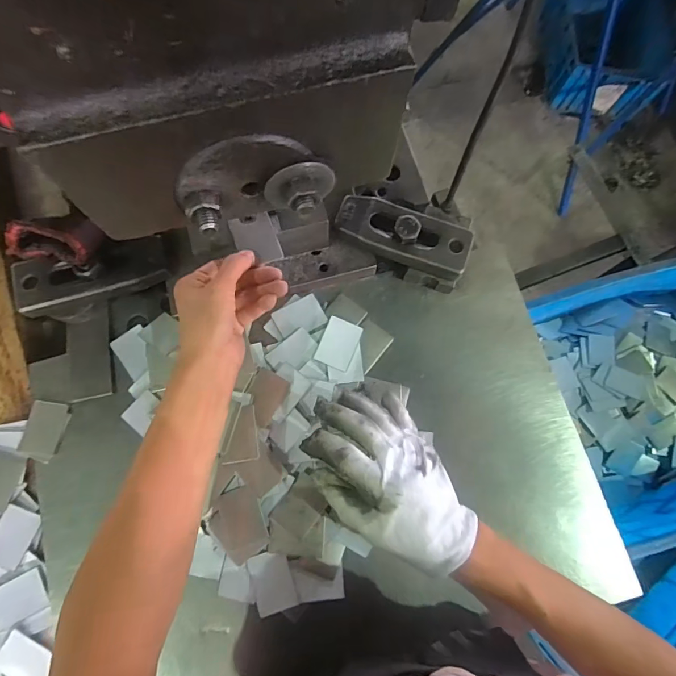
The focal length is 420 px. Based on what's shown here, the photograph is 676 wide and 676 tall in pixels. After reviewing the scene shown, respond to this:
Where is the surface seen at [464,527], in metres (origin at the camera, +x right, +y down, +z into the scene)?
(0.092, 0.138, 0.305)

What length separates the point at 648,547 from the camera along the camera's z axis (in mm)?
479

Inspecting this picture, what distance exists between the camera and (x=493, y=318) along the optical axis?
43.3cm

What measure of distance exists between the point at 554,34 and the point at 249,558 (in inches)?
68.27

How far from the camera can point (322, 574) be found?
362 mm

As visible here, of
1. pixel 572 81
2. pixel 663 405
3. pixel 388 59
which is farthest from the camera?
pixel 572 81

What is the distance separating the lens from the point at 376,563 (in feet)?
1.212

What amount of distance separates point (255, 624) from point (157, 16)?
1.363 ft

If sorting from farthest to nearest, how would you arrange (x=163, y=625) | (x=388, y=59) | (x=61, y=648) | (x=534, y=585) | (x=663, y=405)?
1. (x=663, y=405)
2. (x=534, y=585)
3. (x=163, y=625)
4. (x=61, y=648)
5. (x=388, y=59)

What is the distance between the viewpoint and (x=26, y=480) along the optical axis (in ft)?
1.271

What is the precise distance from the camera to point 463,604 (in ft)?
1.194

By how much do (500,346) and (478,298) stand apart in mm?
54

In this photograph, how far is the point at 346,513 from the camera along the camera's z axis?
29.6cm

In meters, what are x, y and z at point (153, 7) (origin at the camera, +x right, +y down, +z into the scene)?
(-0.061, -0.109, 0.141)

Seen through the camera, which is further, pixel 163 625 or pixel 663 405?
pixel 663 405

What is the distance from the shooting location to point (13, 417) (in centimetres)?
40.6

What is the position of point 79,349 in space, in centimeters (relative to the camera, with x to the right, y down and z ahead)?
(-25.3, 1.1, 41.3)

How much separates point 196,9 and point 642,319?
70.7 cm

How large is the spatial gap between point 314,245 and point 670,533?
521 millimetres

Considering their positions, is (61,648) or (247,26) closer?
(247,26)

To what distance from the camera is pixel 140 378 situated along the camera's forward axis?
1.321 ft

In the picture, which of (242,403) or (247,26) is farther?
(242,403)

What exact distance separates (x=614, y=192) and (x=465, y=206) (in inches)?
19.19
